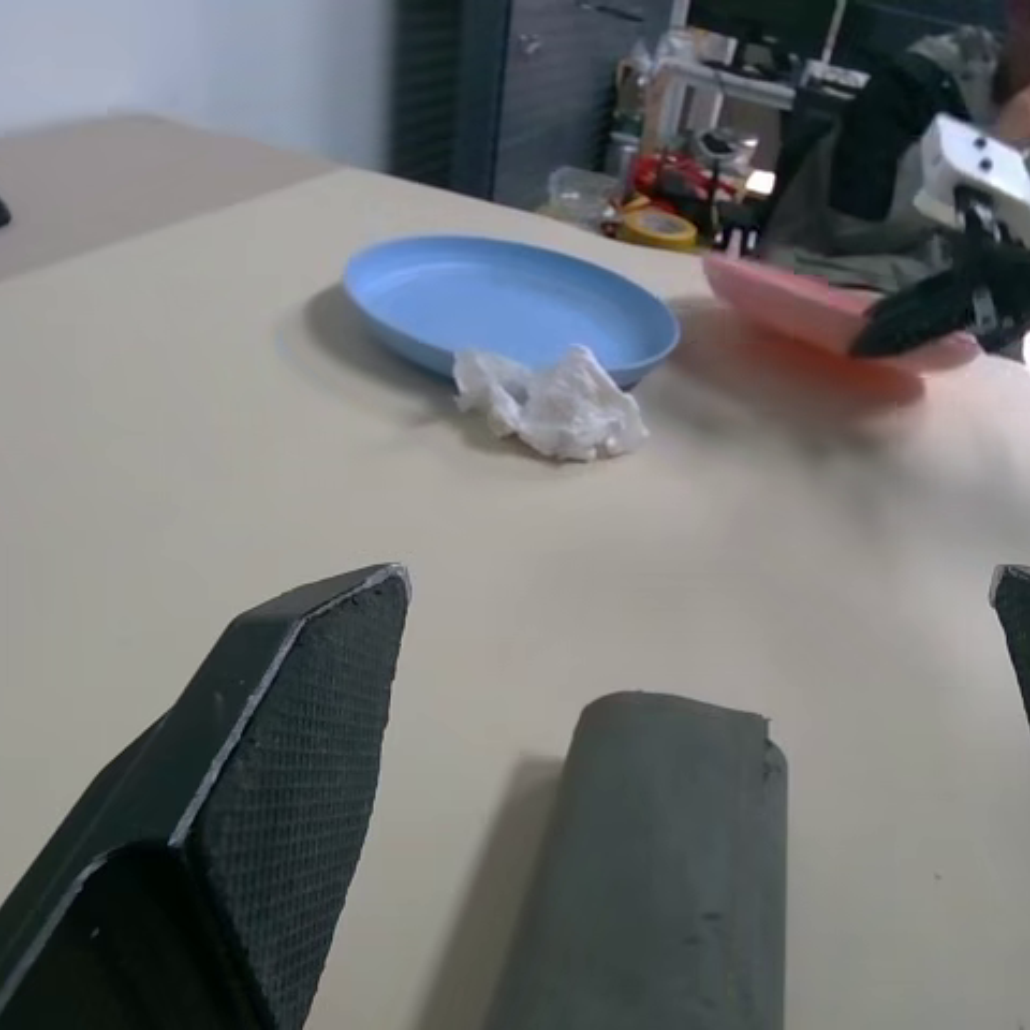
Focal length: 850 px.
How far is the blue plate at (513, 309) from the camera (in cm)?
48.9
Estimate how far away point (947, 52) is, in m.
1.021
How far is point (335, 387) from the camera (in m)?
0.408
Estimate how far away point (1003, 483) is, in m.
0.466
